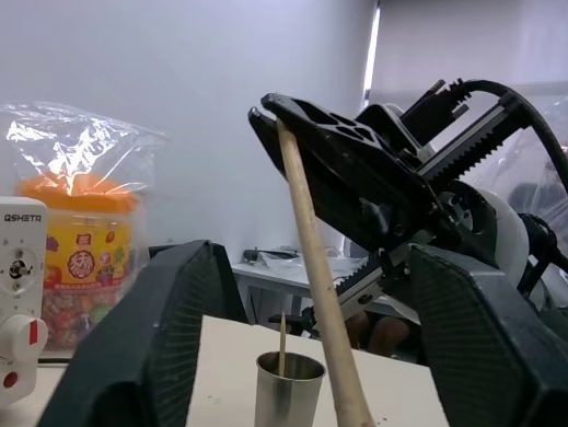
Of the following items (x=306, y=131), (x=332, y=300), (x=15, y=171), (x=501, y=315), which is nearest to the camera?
(x=501, y=315)

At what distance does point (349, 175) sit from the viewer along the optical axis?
156 mm

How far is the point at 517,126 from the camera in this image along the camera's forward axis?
0.19 meters

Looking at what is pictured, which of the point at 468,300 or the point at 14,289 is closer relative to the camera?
the point at 468,300

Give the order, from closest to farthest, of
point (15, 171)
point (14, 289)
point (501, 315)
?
point (501, 315)
point (14, 289)
point (15, 171)

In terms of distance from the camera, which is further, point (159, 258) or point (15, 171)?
point (15, 171)

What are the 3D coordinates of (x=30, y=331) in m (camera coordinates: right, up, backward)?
(-0.211, -0.098, -0.347)

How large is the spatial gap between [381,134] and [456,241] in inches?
2.71

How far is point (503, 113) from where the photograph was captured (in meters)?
0.18

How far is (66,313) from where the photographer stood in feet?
1.77

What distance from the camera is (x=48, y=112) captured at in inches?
25.51

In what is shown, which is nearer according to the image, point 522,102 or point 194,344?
point 194,344

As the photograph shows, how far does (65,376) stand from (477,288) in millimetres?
67

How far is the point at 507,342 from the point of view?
2.57 inches

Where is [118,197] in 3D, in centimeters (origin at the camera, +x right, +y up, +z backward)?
(-21.9, 2.0, -56.5)

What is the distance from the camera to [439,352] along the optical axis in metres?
0.08

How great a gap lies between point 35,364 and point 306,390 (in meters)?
0.23

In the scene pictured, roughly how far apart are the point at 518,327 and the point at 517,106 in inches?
5.81

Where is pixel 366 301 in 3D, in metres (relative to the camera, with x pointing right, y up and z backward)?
(0.034, -0.037, -0.180)

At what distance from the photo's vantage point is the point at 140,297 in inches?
2.79

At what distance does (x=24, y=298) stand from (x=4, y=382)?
0.07 metres

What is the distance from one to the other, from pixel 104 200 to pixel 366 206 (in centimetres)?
46.3

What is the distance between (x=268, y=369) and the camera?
39.4 centimetres
